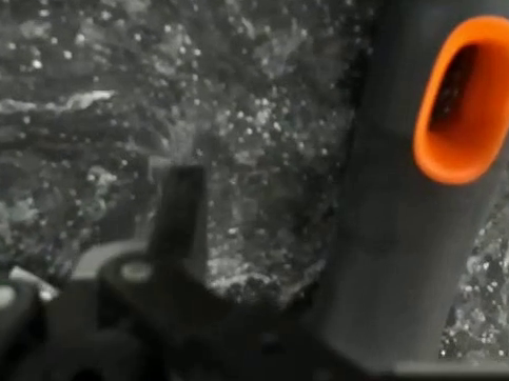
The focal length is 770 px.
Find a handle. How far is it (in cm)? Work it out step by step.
Location: (399, 222)
Opposite edges: (352, 135), (495, 189)
Size in pixels = √((495 − 352)² + (189 − 135)²) = 153 px
True size ≈ 3.2 cm
Depth = focal length × true size ÷ size in pixels = 770 × 3.2 ÷ 153 = 16.1 cm
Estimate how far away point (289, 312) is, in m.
0.206
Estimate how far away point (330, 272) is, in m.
0.180
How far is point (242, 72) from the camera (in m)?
0.170
